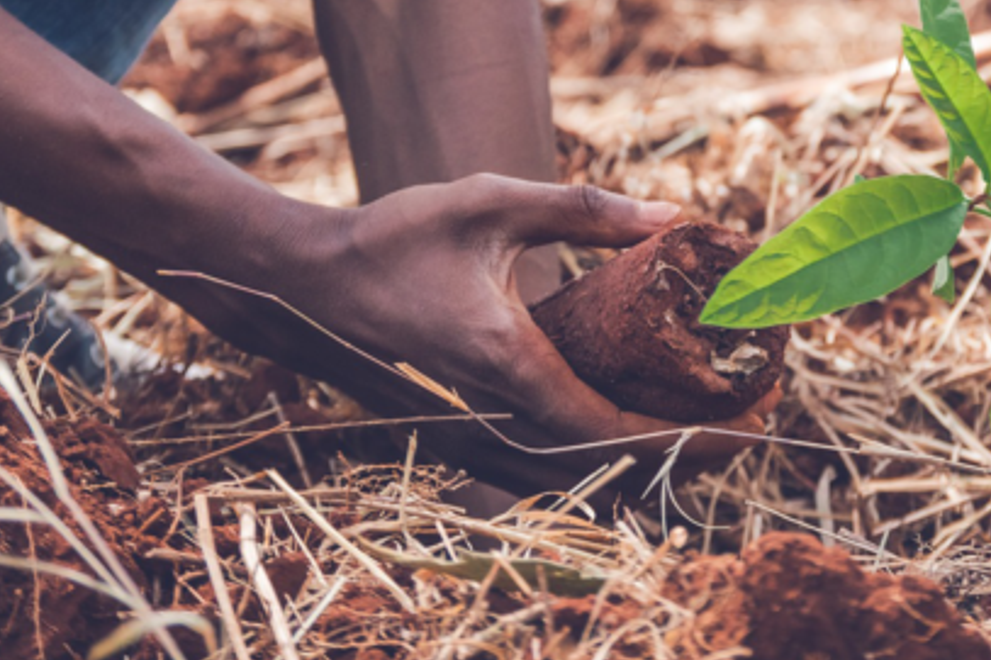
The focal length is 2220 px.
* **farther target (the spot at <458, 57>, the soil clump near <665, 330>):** The spot at <458, 57>.
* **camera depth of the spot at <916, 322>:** 0.906m.
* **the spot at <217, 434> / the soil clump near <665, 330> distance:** 0.193m.
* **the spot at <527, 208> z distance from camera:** 0.725m.
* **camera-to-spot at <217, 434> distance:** 0.810m.
